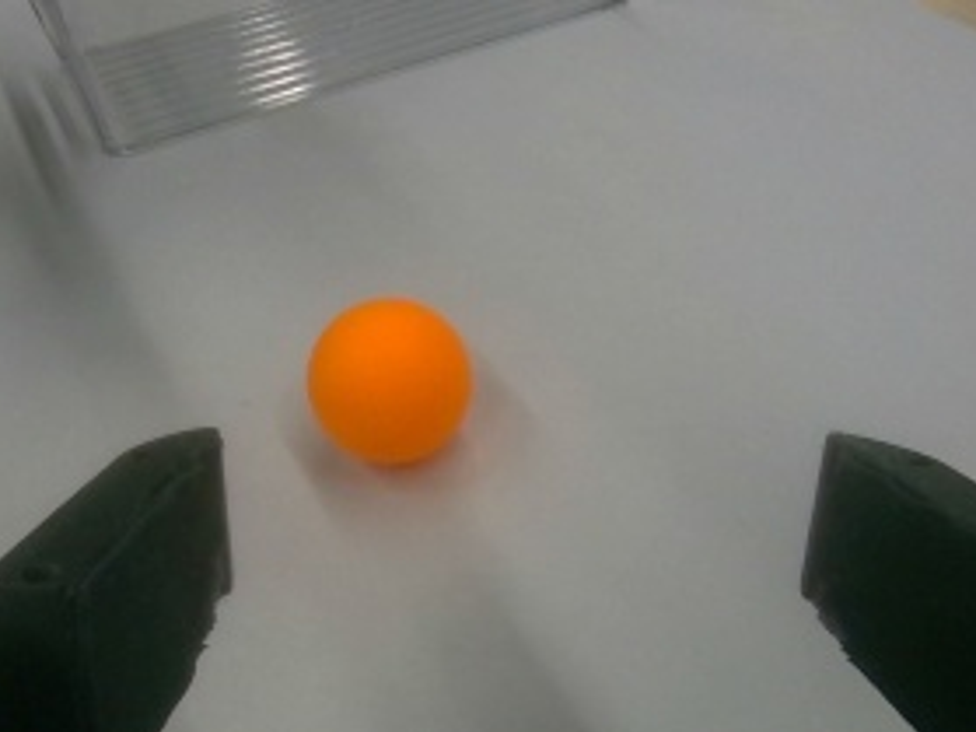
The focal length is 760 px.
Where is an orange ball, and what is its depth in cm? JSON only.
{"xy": [390, 362], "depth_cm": 17.4}
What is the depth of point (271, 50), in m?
0.34
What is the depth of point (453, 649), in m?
0.17
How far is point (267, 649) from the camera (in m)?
0.17
